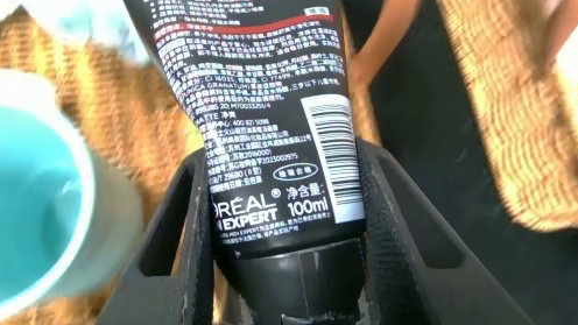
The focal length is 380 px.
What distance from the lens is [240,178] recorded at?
0.336 ft

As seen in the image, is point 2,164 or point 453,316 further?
point 2,164

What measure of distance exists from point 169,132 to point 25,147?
0.089m

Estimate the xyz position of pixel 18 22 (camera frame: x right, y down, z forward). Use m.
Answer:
(-0.180, -0.093, 0.234)

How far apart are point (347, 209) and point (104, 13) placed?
0.146 m

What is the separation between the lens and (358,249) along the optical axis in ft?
0.357

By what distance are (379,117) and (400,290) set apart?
0.194m

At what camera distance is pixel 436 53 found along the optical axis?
286 mm

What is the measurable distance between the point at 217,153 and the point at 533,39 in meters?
0.207

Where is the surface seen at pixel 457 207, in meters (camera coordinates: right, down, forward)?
(0.109, 0.030, 0.257)

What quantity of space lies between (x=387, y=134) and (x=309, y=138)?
0.548 ft

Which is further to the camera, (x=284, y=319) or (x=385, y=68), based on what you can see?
(x=385, y=68)

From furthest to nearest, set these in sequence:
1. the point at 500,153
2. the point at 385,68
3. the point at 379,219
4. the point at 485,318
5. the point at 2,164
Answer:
the point at 385,68 > the point at 500,153 > the point at 2,164 > the point at 379,219 > the point at 485,318

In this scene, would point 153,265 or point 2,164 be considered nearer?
point 153,265

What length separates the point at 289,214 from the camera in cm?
10.2

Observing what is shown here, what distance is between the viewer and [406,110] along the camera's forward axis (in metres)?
0.271

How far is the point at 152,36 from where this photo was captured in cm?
11.1

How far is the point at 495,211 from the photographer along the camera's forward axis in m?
0.260

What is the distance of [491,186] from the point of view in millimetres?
264

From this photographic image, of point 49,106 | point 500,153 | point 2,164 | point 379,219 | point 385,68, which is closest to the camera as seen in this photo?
point 379,219

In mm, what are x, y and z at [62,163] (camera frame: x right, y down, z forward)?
(-116, 1, 182)

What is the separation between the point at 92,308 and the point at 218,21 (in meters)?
0.175

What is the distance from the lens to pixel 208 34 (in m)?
0.111
